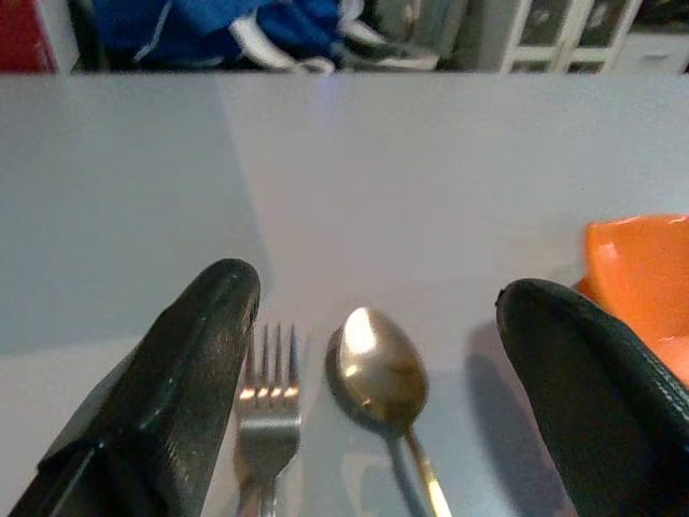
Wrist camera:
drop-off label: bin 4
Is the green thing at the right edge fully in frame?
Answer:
It's orange, not green, and the right edge of the frame cuts it off.
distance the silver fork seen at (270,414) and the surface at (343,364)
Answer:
42 millimetres
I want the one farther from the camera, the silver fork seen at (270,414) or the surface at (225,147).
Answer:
The surface at (225,147)
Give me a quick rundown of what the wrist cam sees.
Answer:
A fork and a spoon lie side by side on a pale tabletop, between two black gripper fingers. Part of an orange dish-like object is at the right edge. Behind the table there's some blue fabric with white straps and a bit of white cabinetry.
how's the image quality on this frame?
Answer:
It's a bit soft and grainy, but the main objects are still easy to make out.
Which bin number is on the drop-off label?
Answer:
Bin 4
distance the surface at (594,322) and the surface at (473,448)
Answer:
136 millimetres
